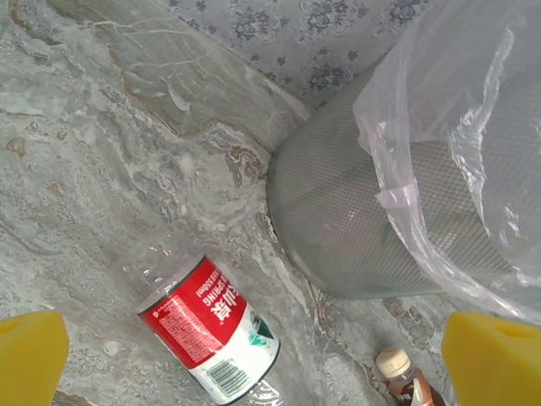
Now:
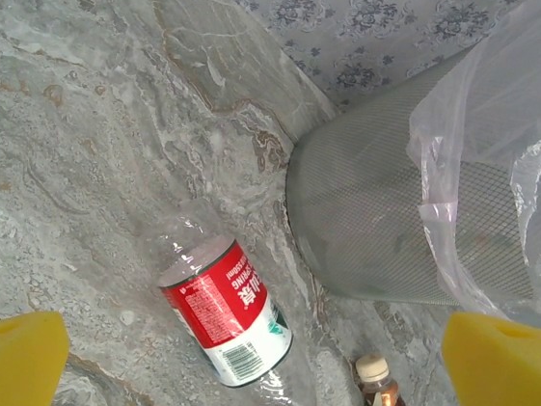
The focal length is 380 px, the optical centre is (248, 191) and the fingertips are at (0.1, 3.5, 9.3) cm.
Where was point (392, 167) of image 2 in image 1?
[357, 160]
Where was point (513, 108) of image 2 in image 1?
[444, 81]
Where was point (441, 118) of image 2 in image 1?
[383, 103]
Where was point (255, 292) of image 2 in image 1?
[230, 306]
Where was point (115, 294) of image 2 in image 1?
[96, 327]
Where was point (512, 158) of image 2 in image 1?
[448, 131]
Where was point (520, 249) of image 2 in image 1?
[482, 221]
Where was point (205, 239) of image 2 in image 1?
[170, 260]
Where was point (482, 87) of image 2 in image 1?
[419, 65]
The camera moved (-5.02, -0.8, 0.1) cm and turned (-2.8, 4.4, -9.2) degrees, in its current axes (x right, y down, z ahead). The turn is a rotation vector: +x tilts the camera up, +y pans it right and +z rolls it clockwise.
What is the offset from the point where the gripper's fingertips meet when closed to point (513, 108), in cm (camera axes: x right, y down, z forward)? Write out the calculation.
In image 1: (444, 81)
Lens distortion: small
Without the rotation = (444, 81) rotated by (2.8, -4.4, 9.2) degrees = (427, 95)
Parallax in x = 427 − 513 = -86 px
Pixels from centre = 427 − 248 = 179 px
Depth = (focal length × move right − pixels from centre × move ahead) / parallax = (380 × (-5.02) − 179 × 0.1) / (-86) = (-1907.6 − 17.9) / (-86) = -1925.5 / (-86) = 22.4 cm
Right of the camera ≈ 15.9 cm
Down from the camera ≈ -5.0 cm
Offset = (right, down, depth) − fingertips = (15.9, -5.0, 22.4) − (0.1, 3.5, 9.3) = (15.8, -8.5, 13.1) cm
Between the fingers? no
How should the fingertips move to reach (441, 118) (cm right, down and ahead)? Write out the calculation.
In image 1: (383, 103)
Lens distortion: small
Without the rotation = (383, 103) rotated by (2.8, -4.4, 9.2) degrees = (366, 106)
Parallax in x = 366 − 441 = -75 px
Pixels from centre = 366 − 248 = 118 px
Depth = (focal length × move right − pixels from centre × move ahead) / parallax = (380 × (-5.02) − 118 × 0.1) / (-75) = (-1907.6 − 11.8) / (-75) = -1919.4 / (-75) = 25.6 cm
Right of the camera = (x − centre x) × depth / focal length = (441 − 248) × 25.6 / 380 = 13.0 cm
Down from the camera = (y − centre y) × depth / focal length = (118 − 191) × 25.6 / 380 = -4.9 cm
Offset = (right, down, depth) − fingertips = (13.0, -4.9, 25.6) − (0.1, 3.5, 9.3) = (12.9, -8.4, 16.3) cm
Between the fingers? no
